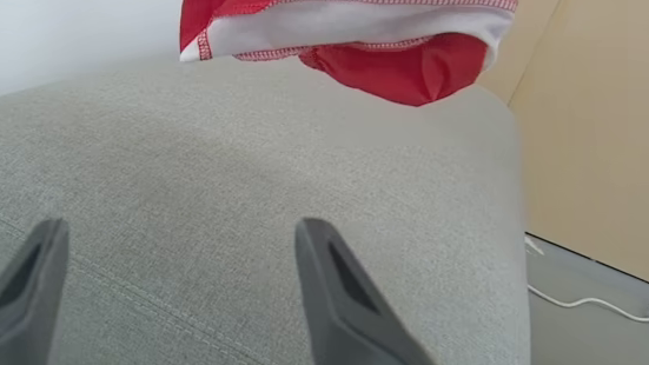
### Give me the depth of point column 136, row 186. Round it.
43 cm.

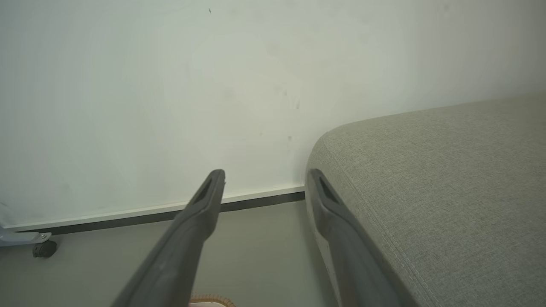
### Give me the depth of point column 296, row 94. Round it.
55 cm.

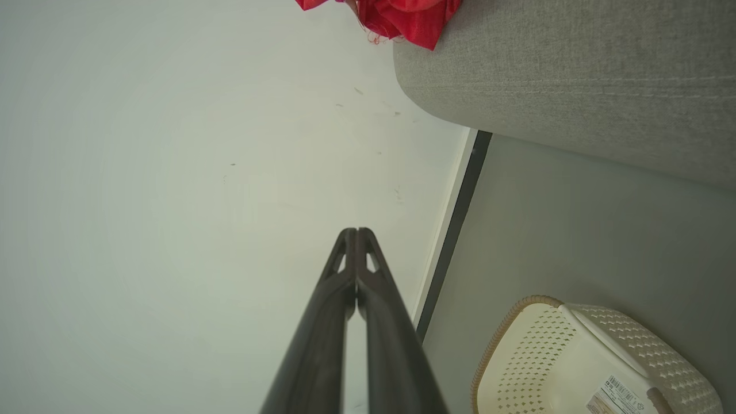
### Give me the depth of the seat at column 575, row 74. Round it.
16 cm.

